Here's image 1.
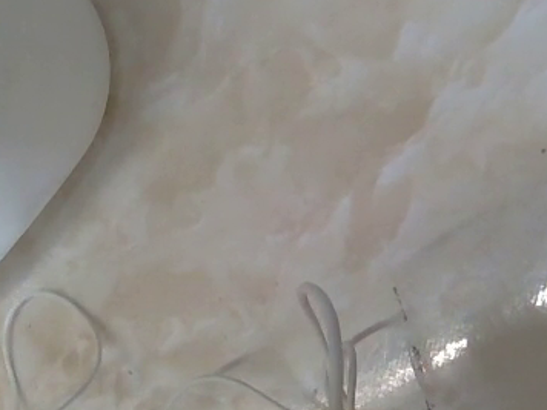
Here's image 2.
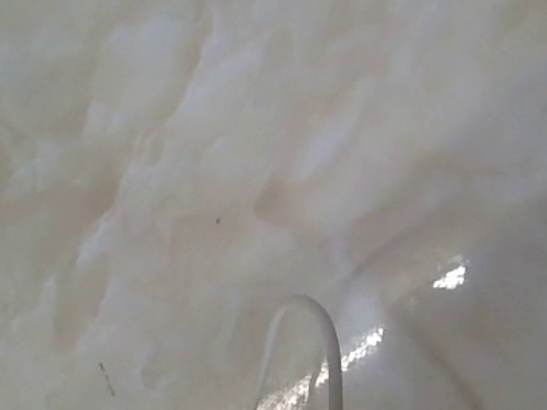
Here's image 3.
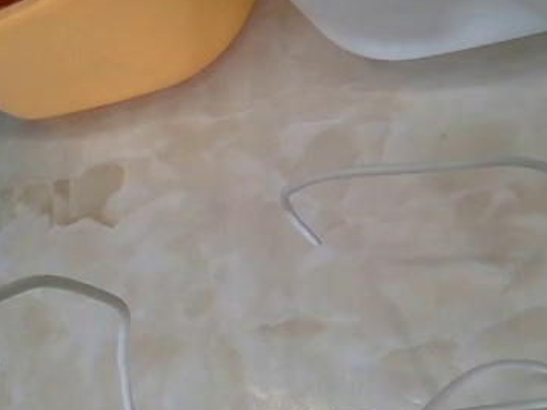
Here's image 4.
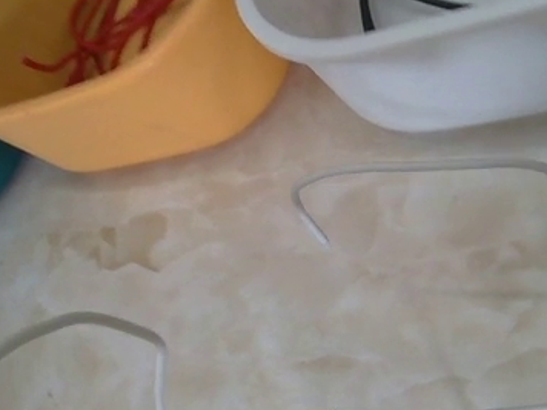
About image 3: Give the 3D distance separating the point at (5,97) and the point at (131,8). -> approx. 3.2 inches
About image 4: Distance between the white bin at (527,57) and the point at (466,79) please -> approx. 0.7 inches
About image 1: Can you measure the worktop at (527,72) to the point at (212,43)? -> approx. 3.8 inches
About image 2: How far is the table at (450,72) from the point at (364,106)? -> approx. 0.8 inches
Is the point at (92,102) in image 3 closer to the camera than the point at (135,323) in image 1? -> no
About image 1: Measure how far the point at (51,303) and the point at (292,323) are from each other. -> approx. 3.8 inches
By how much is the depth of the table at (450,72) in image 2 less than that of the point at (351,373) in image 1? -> 1.1 inches
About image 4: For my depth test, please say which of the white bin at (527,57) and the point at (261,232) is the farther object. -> the point at (261,232)
